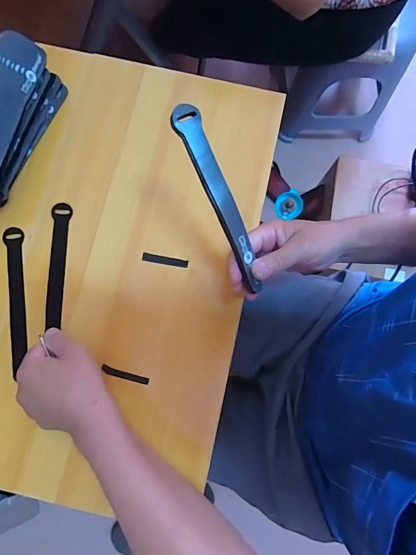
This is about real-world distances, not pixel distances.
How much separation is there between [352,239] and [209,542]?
0.325 m

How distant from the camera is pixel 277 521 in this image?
490 millimetres

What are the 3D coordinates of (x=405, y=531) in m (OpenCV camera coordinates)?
(0.134, 0.173, 0.220)

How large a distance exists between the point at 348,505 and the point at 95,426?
9.59 inches

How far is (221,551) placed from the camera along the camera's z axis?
0.879ft

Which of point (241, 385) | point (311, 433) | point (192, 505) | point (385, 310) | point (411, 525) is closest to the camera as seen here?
point (411, 525)

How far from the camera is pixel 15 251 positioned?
435mm

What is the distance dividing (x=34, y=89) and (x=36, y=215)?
163mm

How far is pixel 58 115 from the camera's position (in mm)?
468

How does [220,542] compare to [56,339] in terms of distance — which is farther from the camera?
[56,339]

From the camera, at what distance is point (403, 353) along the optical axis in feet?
0.942

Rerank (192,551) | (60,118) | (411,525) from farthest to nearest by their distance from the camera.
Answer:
(60,118)
(192,551)
(411,525)

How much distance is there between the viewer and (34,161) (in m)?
0.456

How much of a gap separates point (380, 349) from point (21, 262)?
44.7 cm

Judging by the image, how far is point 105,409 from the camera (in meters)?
0.319

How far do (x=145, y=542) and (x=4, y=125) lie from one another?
476mm

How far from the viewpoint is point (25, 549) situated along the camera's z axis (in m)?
0.941

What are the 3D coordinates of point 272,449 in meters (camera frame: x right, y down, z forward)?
(0.091, 0.244, 0.457)

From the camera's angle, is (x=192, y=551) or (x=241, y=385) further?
(x=241, y=385)

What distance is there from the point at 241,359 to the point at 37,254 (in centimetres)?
32.8

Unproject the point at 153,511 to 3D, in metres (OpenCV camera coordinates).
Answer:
(-0.046, 0.197, 0.271)

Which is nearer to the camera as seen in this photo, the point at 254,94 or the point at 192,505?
the point at 192,505
